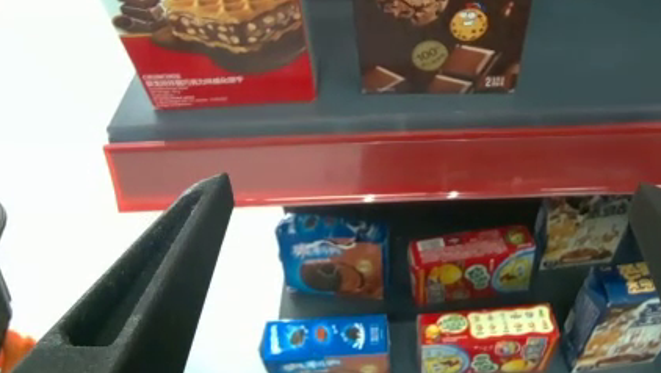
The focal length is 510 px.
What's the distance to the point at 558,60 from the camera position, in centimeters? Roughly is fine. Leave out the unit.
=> 28
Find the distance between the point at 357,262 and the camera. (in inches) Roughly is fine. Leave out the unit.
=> 23
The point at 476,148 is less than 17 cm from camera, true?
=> No
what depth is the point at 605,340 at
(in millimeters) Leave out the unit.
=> 463
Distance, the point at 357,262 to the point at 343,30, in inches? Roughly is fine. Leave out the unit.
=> 12
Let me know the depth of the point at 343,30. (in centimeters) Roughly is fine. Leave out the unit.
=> 33
